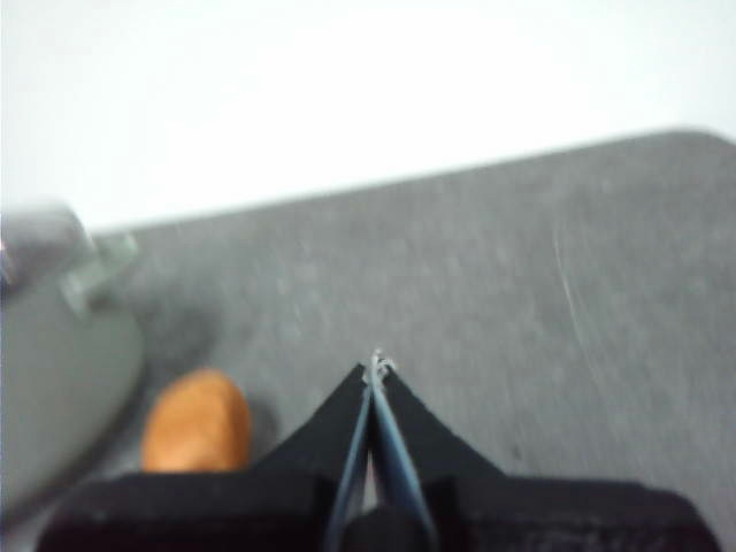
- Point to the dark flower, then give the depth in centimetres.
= Can't see any dark flower
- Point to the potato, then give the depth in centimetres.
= (198,422), 29.9 cm
